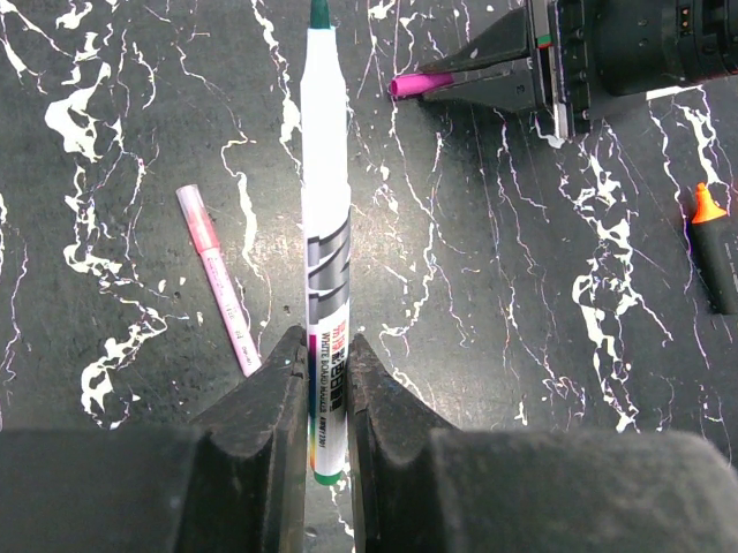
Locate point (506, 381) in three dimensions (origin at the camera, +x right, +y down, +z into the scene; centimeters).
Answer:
(9.1, 7.0, 33.8)

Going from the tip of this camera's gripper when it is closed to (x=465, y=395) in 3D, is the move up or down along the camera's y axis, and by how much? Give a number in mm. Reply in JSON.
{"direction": "down", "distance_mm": 59}

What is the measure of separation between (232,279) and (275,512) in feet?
0.789

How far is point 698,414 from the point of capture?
1.246ft

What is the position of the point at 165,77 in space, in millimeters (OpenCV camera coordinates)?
(-121, -119, 289)

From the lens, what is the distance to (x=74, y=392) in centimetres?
26.2

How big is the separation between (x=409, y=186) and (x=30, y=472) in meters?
0.311

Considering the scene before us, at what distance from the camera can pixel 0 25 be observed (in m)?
0.265

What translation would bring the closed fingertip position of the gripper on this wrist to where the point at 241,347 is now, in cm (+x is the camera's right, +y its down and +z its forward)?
(-6.1, 2.2, 13.5)

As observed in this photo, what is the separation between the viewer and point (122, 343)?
0.891ft

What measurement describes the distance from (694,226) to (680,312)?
0.065 metres

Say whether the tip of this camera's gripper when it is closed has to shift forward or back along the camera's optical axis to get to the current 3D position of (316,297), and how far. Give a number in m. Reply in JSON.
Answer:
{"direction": "back", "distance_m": 0.040}

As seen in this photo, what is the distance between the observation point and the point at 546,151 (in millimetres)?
361

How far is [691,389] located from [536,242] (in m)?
0.165

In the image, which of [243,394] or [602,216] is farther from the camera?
[602,216]

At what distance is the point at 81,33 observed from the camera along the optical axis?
0.910ft

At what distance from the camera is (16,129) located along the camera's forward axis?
26.4cm

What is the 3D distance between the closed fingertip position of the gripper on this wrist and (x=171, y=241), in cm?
17.4

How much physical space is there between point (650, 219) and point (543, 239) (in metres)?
0.093

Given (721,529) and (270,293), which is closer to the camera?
(721,529)

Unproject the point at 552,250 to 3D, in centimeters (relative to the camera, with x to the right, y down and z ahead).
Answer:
(12.7, -1.8, 35.6)

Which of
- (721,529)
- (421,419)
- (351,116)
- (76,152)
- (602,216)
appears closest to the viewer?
(721,529)

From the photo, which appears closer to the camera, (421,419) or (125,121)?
(421,419)

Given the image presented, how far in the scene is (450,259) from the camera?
333 mm

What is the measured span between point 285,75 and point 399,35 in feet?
0.277

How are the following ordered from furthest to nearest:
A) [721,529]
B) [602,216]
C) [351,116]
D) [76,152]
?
[602,216]
[351,116]
[76,152]
[721,529]

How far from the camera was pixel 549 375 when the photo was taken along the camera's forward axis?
34.7cm
